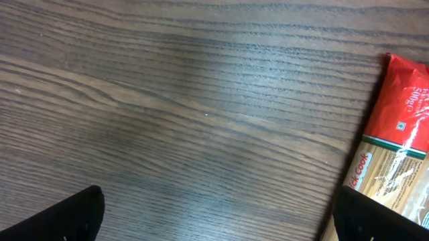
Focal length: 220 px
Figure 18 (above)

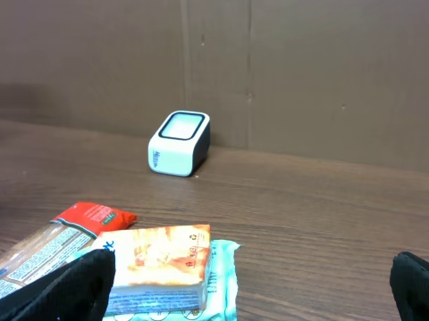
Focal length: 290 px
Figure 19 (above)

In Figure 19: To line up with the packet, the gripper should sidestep left.
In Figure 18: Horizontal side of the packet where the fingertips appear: left
